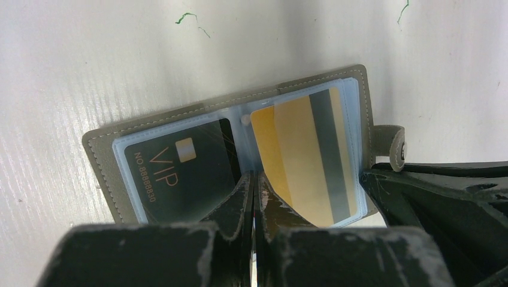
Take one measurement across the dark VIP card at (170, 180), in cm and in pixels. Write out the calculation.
True span ≈ 5.4 cm
Edges: (135, 191), (237, 161)
Span in the image = √((237 - 135)² + (191 - 161)²) = 106 px
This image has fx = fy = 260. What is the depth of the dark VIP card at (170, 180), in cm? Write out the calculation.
Depth = focal length × true span / span in the image = 260 × 5.4 / 106 = 13.2 cm
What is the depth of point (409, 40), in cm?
17.0
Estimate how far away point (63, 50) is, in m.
0.12
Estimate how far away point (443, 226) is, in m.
0.11
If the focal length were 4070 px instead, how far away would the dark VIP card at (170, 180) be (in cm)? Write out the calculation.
Depth = focal length × true span / span in the image = 4070 × 5.4 / 106 = 207.3 cm
